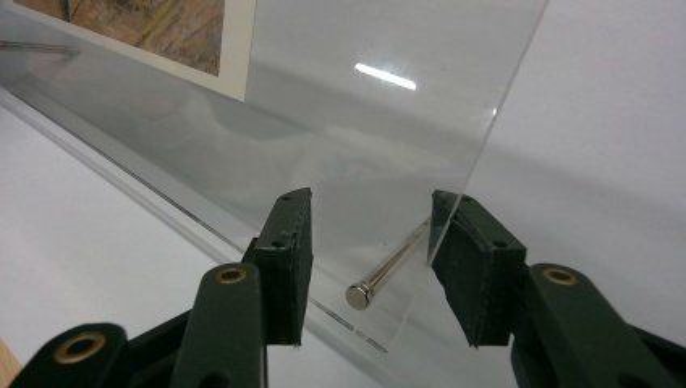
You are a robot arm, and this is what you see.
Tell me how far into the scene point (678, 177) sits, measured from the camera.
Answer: approximately 15.3 centimetres
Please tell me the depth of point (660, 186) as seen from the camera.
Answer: approximately 15.1 centimetres
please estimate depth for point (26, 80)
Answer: approximately 26.4 centimetres
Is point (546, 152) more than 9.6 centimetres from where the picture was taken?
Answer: yes
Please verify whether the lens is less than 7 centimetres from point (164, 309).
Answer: no
